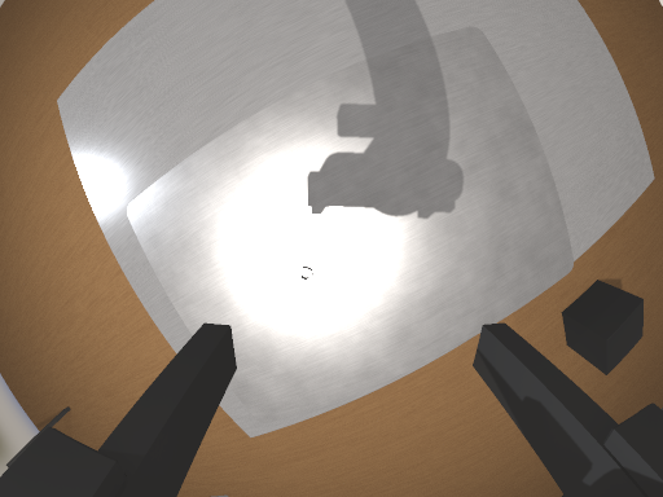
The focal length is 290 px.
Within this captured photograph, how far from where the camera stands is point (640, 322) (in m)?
0.868

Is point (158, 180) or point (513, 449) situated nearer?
point (158, 180)

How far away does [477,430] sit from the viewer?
4.704 ft

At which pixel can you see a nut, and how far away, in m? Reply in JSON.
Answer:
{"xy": [306, 278], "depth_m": 0.331}

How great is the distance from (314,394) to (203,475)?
7.144ft

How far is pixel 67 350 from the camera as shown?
1398 millimetres

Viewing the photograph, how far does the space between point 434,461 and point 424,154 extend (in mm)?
2037

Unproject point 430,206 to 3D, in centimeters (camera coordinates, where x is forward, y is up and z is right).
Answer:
(31.9, 4.9, 11.5)

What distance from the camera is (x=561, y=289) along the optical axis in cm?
124.9

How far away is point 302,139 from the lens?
0.307 metres

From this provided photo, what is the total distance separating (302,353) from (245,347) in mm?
77

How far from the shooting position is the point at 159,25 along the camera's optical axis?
27.4cm

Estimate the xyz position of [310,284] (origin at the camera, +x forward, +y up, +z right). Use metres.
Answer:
(0.339, -0.042, -0.025)

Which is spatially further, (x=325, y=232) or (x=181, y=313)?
(x=181, y=313)

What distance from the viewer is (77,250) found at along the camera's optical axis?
1.251 meters

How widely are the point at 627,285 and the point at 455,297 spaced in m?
2.139

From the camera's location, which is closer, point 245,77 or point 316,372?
point 245,77

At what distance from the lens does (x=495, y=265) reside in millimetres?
331
